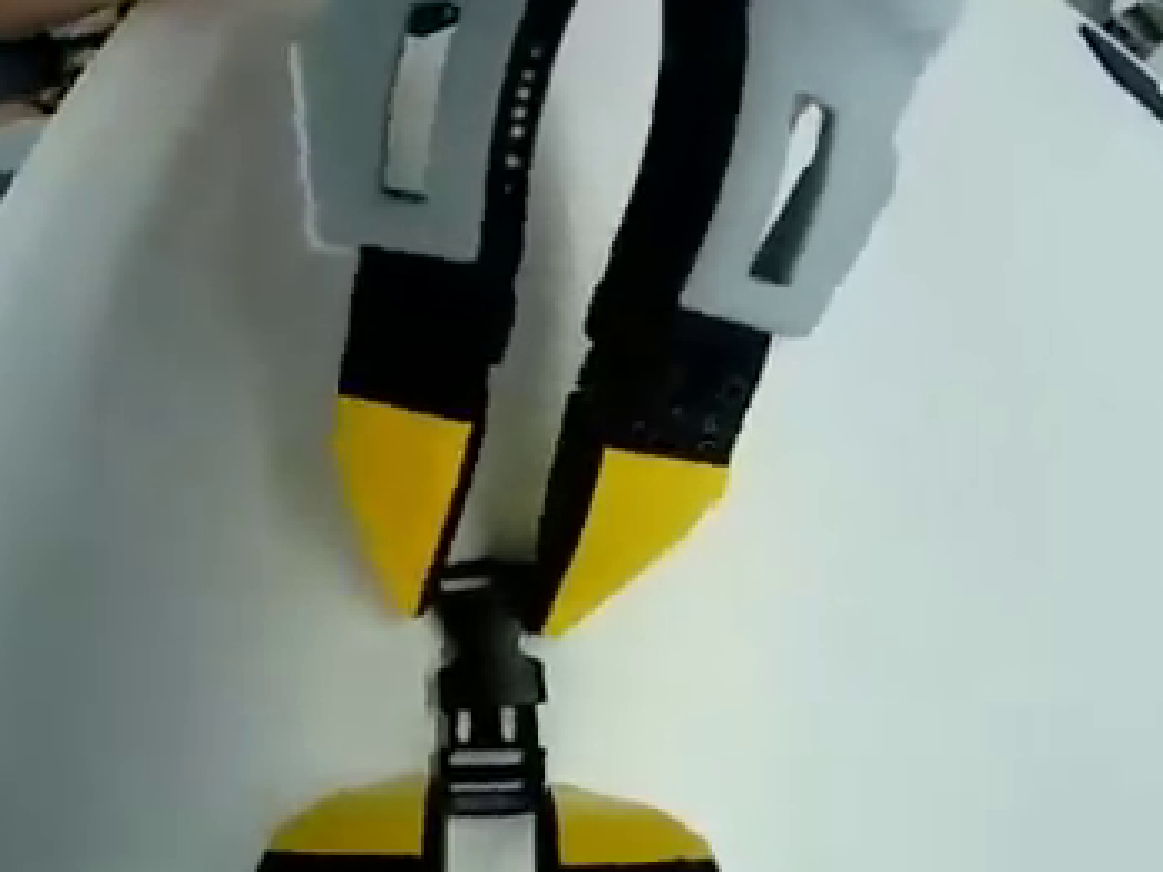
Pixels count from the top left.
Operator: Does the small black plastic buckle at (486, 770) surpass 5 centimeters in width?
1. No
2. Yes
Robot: 1.
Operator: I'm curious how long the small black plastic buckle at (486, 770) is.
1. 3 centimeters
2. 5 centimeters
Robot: 2.
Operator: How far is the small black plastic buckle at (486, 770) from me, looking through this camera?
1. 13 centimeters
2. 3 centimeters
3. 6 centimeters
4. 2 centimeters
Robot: 1.
